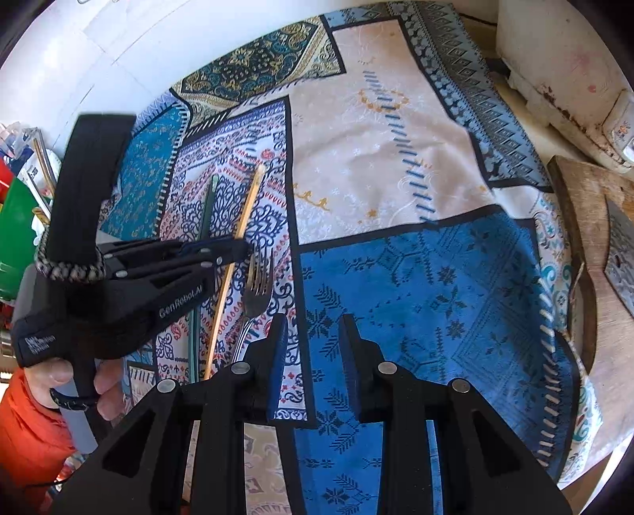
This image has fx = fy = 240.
- What's the 3D distance pixel <307, 84> to pixel <344, 258>? Use metres. Answer in a sentence.
- The direct distance between pixel <307, 84> and pixel <344, 258> works out to 0.216 meters.
- What's the distance to pixel <401, 392> from the camera position? Use metres. Answer in a sentence.
- Pixel <401, 392> is at a depth of 0.064 meters.
- Am I right that pixel <415, 193> is closer to the camera than pixel <443, 369>, or not?
- No
